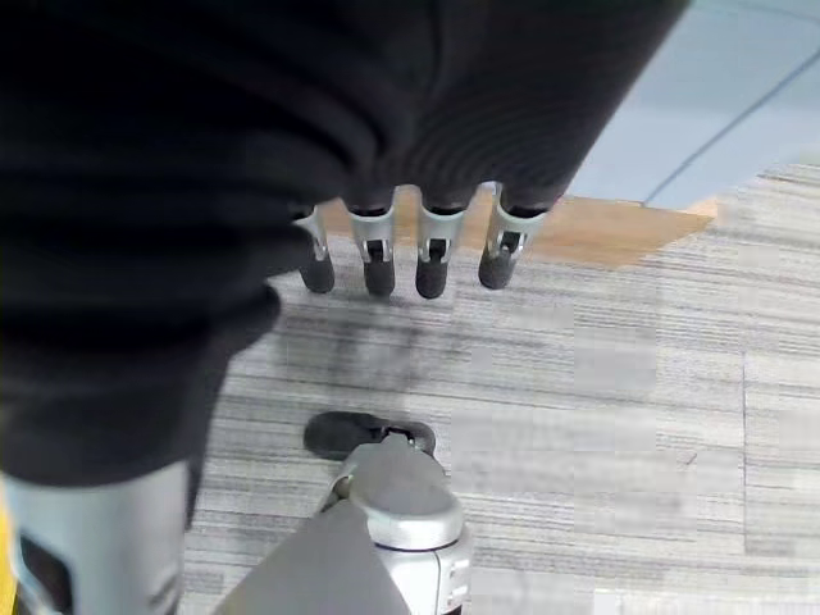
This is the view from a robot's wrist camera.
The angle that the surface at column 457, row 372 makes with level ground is 0 degrees.
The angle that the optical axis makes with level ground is 76 degrees.
